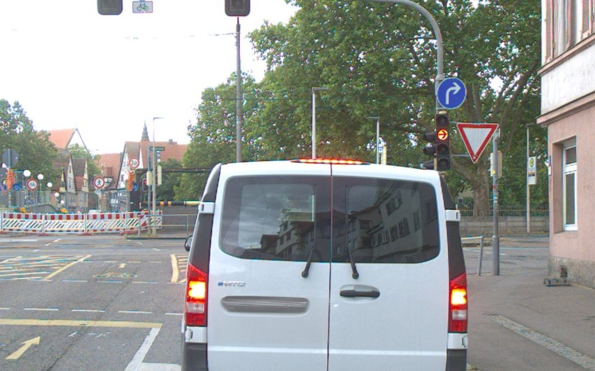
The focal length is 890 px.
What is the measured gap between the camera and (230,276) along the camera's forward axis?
5390mm

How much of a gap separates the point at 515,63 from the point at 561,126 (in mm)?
32975

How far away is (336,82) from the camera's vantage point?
42775 mm

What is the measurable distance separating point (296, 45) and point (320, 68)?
1847 mm

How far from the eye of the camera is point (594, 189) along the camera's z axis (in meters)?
16.6

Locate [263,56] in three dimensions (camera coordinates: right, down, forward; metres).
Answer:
(-1.73, -6.22, 45.23)

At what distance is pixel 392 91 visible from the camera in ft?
144

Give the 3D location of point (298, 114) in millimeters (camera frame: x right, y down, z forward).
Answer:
(38, -3457, 45426)

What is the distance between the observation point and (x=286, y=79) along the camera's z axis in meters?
44.1

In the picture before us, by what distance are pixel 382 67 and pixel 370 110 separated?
202cm

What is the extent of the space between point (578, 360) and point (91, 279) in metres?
11.4

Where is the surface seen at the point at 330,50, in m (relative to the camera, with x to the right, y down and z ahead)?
(1.59, -6.22, 43.14)

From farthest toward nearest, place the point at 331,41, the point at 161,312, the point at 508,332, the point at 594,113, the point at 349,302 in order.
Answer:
the point at 331,41, the point at 594,113, the point at 161,312, the point at 508,332, the point at 349,302

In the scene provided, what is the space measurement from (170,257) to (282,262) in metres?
20.4

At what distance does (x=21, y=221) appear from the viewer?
45.5 meters

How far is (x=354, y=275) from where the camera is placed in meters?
5.43

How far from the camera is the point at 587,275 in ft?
55.7

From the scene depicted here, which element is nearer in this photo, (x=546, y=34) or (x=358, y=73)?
(x=546, y=34)

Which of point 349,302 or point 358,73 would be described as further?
point 358,73

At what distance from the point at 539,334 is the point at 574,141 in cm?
815

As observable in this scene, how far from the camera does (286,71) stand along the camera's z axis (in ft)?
144

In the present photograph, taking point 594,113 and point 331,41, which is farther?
point 331,41

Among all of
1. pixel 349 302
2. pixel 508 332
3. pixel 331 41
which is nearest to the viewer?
pixel 349 302
